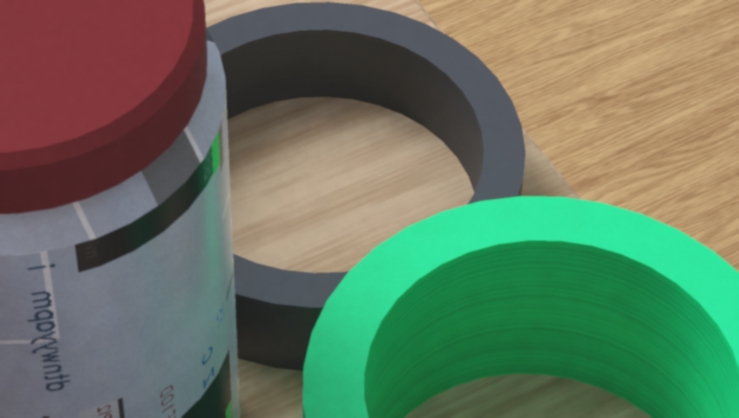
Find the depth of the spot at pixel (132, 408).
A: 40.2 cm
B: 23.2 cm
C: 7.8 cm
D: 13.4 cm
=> A: 40.2 cm
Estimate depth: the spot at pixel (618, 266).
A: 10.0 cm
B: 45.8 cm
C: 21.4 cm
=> B: 45.8 cm
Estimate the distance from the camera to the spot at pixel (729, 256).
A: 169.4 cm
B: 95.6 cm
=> A: 169.4 cm
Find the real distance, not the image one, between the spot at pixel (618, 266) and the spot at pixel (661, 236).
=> 1.1 cm
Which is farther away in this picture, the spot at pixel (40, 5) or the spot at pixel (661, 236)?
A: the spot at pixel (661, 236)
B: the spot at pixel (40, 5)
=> A: the spot at pixel (661, 236)
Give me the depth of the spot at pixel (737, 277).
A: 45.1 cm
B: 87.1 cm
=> A: 45.1 cm
